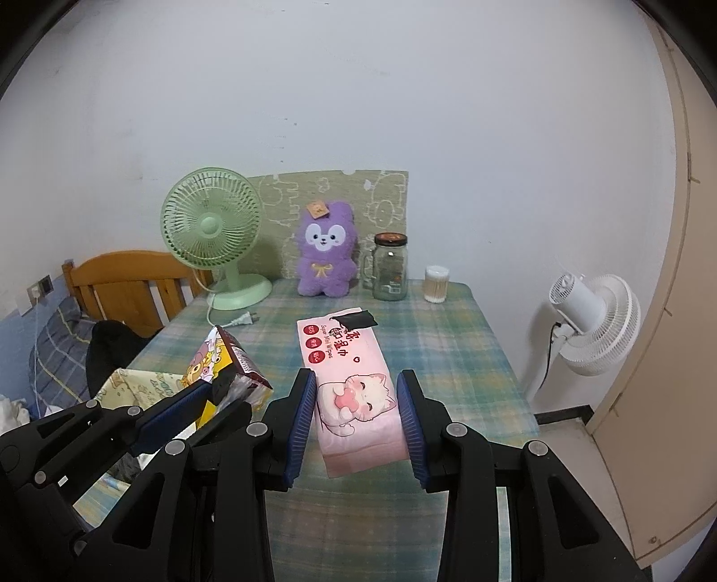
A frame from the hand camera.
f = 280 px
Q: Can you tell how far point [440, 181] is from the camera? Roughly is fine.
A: Roughly 59 centimeters.
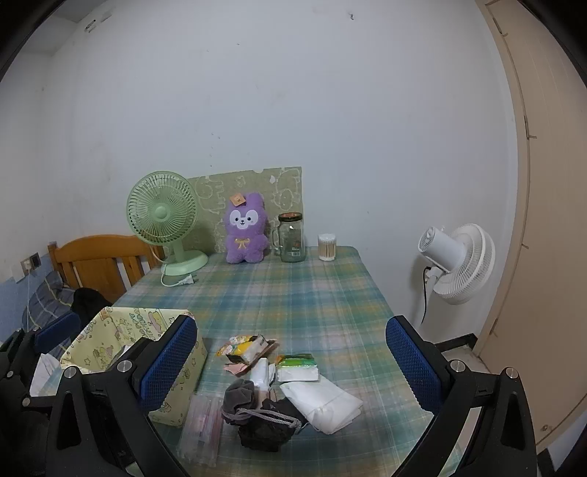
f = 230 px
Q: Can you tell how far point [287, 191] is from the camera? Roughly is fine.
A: Roughly 73 centimeters.
